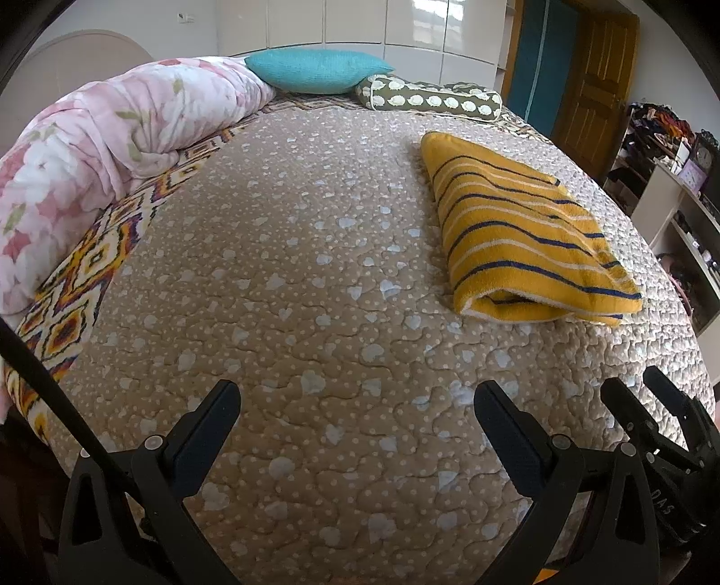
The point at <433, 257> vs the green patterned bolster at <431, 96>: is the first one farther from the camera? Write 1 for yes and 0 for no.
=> 0
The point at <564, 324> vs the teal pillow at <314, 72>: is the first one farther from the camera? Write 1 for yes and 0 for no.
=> 0
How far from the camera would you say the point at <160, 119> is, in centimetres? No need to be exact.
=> 33 centimetres
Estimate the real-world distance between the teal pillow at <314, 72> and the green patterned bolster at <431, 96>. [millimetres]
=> 330 millimetres
